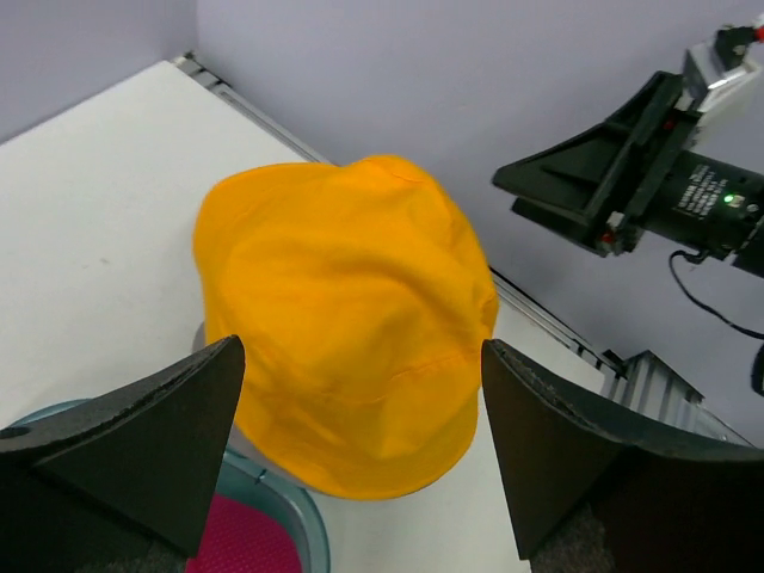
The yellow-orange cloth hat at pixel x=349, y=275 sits 104 mm from the gripper's fingertips.
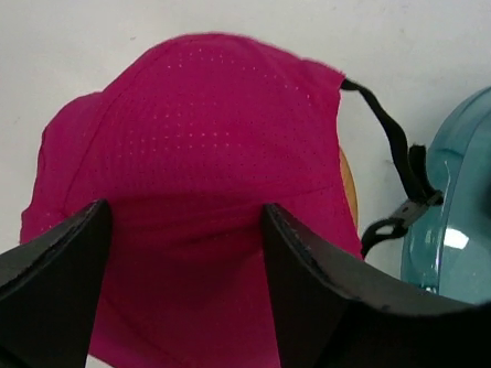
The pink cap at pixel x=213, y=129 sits 29 mm from the gripper's fingertips.
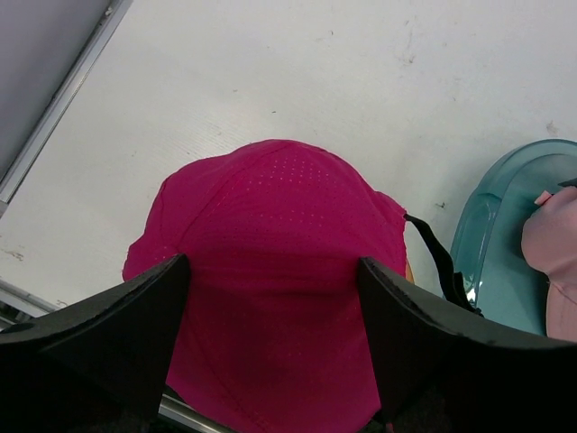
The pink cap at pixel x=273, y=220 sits 17 mm from the gripper's fingertips.
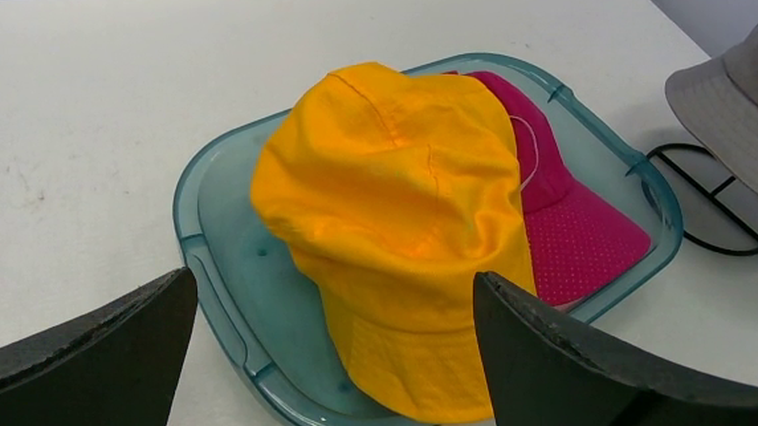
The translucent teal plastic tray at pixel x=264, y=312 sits 260 mm from the gripper's fingertips.
